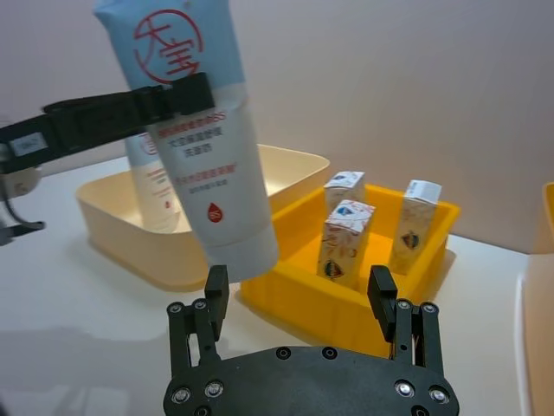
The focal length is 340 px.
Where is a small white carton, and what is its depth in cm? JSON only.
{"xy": [421, 194], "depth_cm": 37.0}
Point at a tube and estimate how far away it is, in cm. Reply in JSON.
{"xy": [166, 41], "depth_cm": 17.4}
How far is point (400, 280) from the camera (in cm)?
39.5
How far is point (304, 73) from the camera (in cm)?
56.2
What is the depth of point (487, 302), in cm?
36.7
